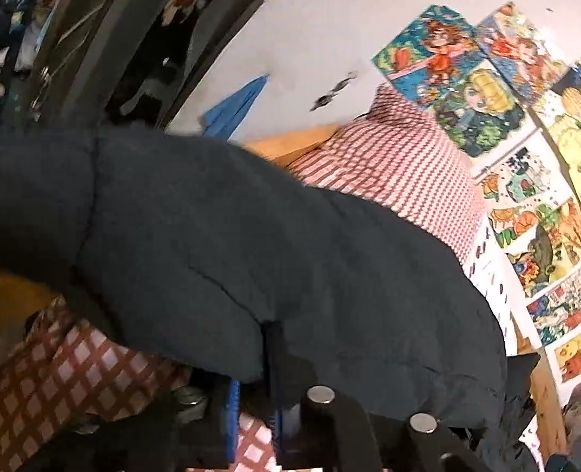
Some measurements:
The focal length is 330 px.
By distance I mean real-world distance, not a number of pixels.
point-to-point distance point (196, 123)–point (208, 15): 48.4 centimetres
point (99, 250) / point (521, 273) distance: 136.4 centimetres
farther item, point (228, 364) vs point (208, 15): point (208, 15)
